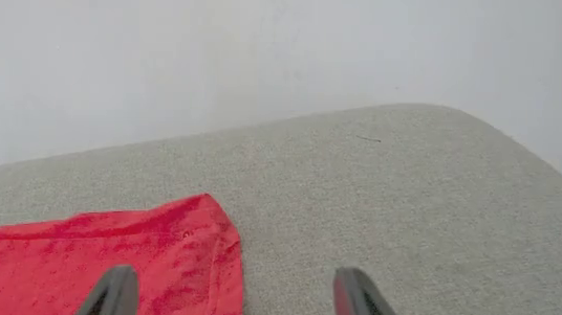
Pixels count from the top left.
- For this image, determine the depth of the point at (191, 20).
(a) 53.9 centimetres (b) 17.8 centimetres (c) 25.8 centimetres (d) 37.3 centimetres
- a
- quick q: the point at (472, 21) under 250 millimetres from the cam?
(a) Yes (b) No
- b
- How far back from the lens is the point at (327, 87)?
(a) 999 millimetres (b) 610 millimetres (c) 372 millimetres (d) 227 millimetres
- b
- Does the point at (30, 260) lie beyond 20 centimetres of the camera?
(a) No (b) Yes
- b
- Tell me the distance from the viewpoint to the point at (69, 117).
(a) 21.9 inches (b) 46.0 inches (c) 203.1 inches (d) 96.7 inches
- a
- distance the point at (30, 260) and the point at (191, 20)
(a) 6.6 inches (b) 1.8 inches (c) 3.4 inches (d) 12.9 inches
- d
